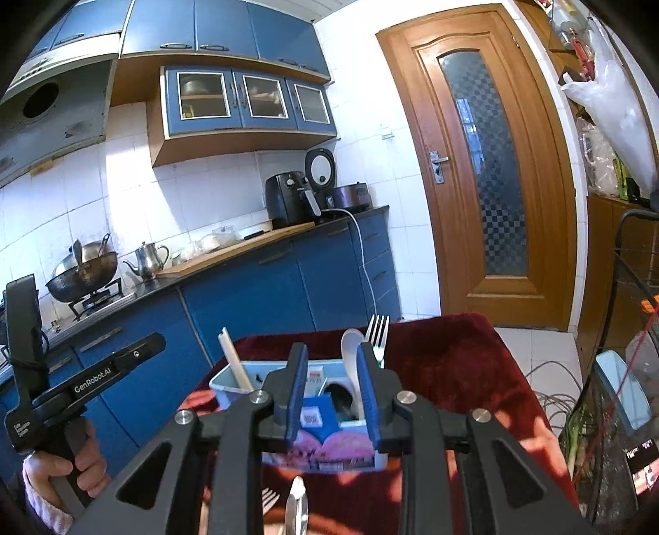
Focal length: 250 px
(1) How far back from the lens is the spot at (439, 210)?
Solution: about 1.26 m
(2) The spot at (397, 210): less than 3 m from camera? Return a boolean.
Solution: true
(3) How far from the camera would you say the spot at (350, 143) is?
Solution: about 1.44 m
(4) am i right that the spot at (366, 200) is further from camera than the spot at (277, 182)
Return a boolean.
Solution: true
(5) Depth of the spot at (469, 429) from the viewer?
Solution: about 0.06 m
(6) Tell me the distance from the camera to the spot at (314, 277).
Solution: about 1.06 m
